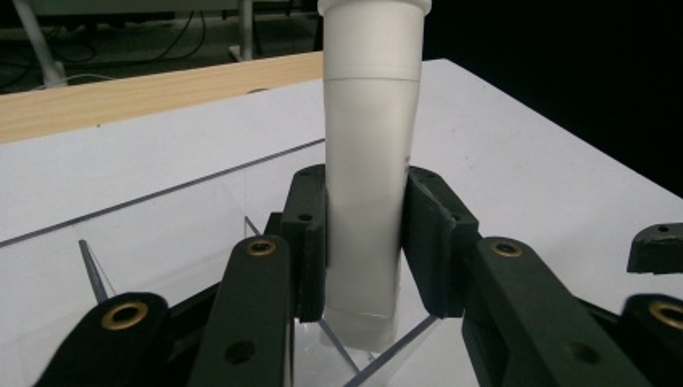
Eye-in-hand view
From point (115,242), how far is the white tube located at (371,121) (centimetres)? Number only.
17.2
Is point (438,349) further back in the scene than the white tube located at (371,121)? Return a boolean.
True
In this picture, how far from the camera is point (161,29) (centimetres)? Number only.
162.1
